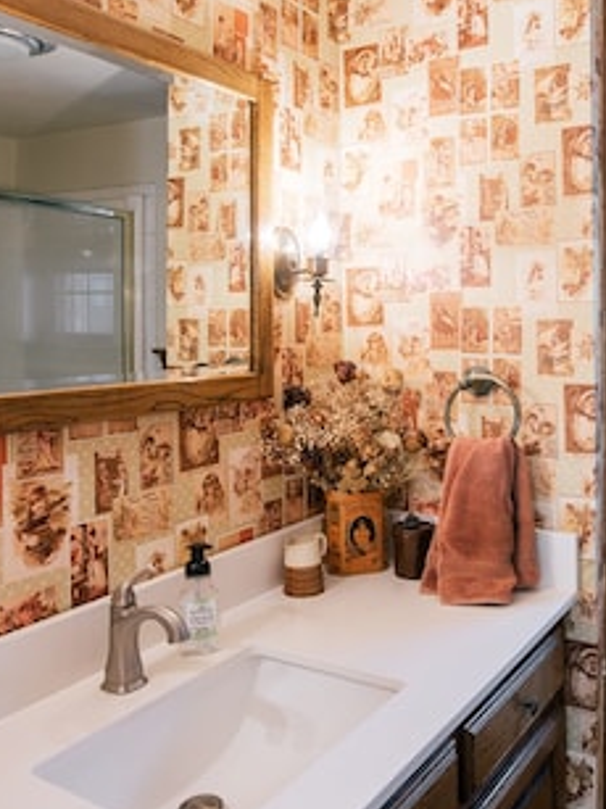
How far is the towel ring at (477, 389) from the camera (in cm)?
184.9
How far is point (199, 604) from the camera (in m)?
1.441
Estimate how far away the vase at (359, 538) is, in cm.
185.7
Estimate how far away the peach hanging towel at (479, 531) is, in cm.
171.6
